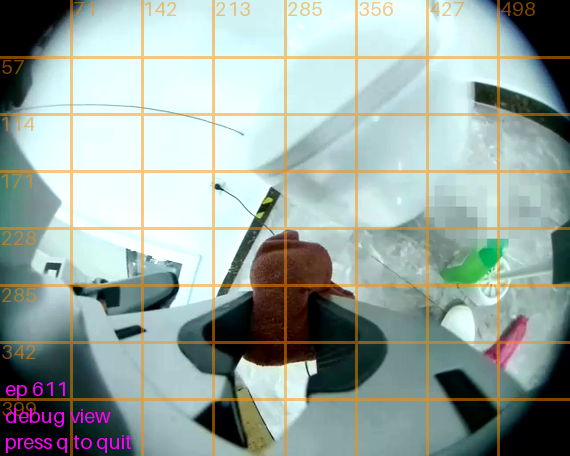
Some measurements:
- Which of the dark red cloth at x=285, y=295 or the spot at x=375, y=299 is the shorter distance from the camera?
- the dark red cloth at x=285, y=295
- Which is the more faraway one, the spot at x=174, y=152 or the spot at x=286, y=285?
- the spot at x=174, y=152
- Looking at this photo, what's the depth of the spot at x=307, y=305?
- about 9.2 centimeters
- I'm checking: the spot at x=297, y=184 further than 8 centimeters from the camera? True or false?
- true
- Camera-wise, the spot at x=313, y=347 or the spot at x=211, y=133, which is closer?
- the spot at x=313, y=347
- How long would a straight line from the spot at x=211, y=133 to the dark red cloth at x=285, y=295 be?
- about 86.2 centimeters
